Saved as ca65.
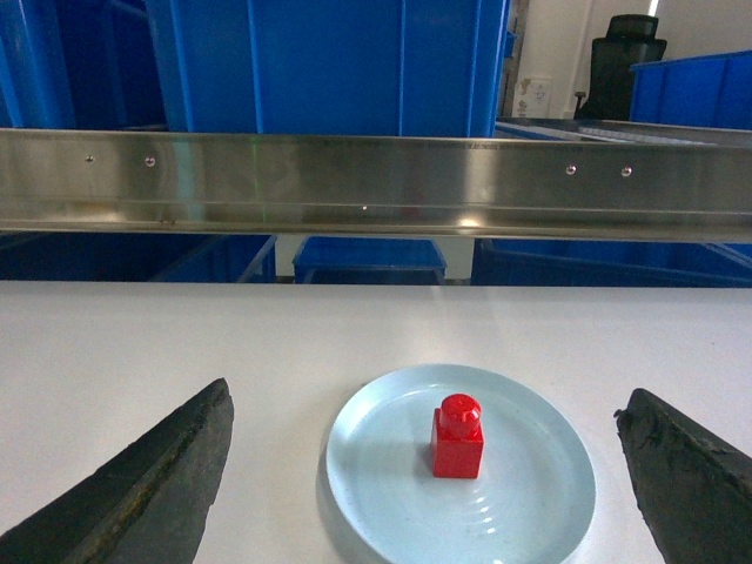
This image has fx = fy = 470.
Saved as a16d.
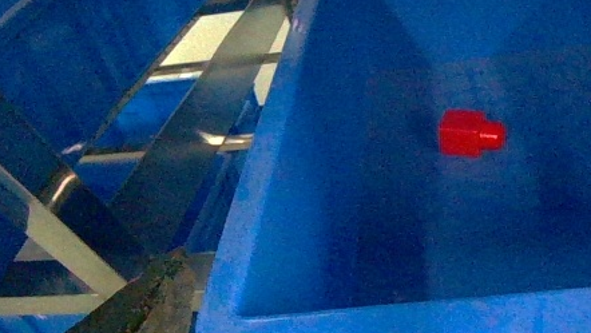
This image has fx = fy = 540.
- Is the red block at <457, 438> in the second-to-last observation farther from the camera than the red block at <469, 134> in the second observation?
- No.
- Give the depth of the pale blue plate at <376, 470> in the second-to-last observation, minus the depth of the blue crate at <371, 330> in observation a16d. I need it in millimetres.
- 146 mm.
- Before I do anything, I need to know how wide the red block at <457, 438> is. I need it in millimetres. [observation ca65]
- ~34 mm.
